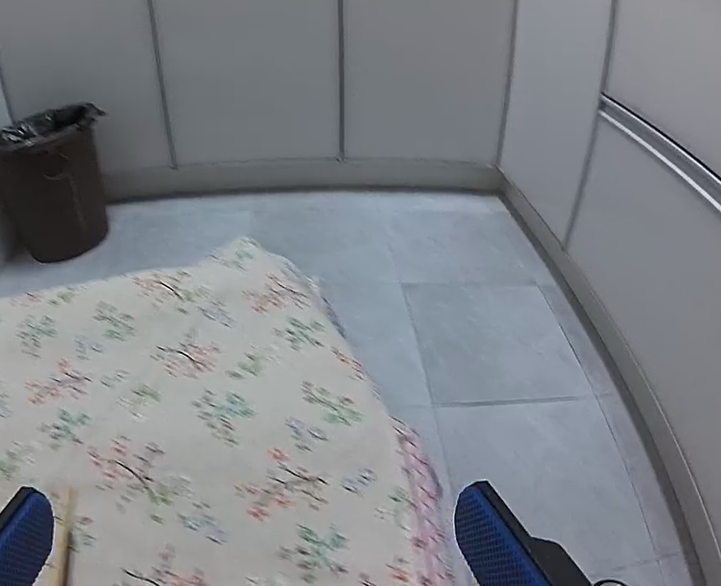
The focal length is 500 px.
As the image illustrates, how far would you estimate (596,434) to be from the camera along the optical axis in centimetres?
71.3

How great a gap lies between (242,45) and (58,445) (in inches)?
37.18

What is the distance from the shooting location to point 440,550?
11.90 inches

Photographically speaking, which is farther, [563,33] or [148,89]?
[148,89]

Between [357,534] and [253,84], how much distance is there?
100.6 cm

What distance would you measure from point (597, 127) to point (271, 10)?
688 millimetres

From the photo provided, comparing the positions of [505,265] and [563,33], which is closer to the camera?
[563,33]

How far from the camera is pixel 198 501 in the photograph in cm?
30.1

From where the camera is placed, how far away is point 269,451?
0.34 m

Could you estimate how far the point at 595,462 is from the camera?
0.67m

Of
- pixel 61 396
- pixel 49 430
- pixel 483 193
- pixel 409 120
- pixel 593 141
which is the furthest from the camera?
pixel 483 193

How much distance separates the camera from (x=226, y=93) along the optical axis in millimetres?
1050

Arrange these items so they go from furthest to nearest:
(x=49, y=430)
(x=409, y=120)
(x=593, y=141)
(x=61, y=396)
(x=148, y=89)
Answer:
(x=409, y=120) → (x=148, y=89) → (x=593, y=141) → (x=61, y=396) → (x=49, y=430)

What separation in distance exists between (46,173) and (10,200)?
0.13 m

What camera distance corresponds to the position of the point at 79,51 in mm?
912

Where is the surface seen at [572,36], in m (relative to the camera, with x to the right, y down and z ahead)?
(0.424, -0.487, 0.801)

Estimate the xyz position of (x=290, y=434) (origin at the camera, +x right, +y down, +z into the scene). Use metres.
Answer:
(-0.049, 0.102, 0.348)

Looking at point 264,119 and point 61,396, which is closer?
point 61,396

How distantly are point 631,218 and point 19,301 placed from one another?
85.8 centimetres

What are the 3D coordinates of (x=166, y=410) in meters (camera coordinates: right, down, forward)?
(-0.148, 0.089, 0.356)

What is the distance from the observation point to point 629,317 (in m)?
0.74

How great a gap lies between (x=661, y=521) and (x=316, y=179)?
1.04 metres

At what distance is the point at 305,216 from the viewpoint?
1.15 m
